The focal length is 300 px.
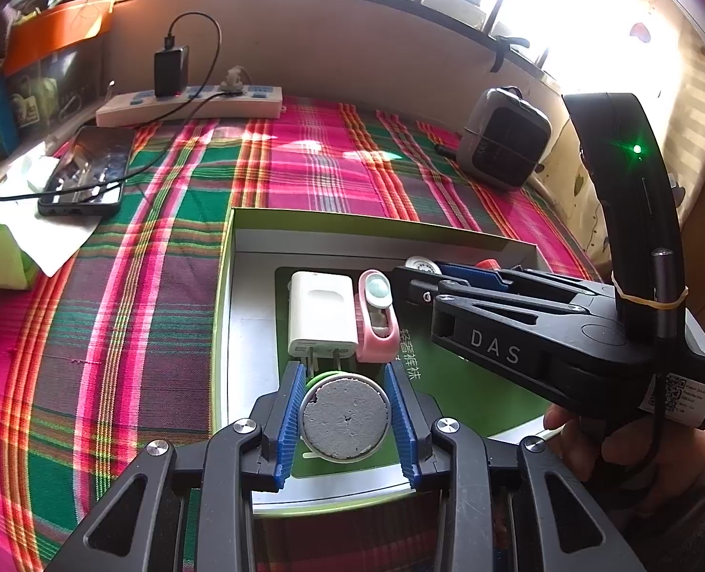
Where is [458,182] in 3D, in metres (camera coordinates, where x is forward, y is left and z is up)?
(0.331, -0.130, 0.127)

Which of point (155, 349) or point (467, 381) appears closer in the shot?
point (155, 349)

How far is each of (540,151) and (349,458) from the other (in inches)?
16.59

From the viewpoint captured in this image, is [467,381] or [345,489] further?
[467,381]

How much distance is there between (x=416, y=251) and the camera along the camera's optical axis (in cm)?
20.0

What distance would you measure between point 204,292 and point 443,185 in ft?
0.908

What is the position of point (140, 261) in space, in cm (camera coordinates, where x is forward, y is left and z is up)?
(14.9, 13.2, 1.6)

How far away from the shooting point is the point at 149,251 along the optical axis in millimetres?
155

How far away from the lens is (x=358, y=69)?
1.304 feet

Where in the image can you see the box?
(229, 303)

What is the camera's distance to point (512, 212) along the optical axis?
33.9cm

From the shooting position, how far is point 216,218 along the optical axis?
187 mm

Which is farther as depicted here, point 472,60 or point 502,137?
point 472,60

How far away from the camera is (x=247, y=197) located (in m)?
0.209

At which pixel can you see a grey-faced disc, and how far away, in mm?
(345, 423), 96 mm

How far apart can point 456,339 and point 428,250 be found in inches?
4.46

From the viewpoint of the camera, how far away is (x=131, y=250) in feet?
0.501

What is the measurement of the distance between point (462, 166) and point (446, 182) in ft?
0.227

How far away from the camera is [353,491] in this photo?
109 millimetres
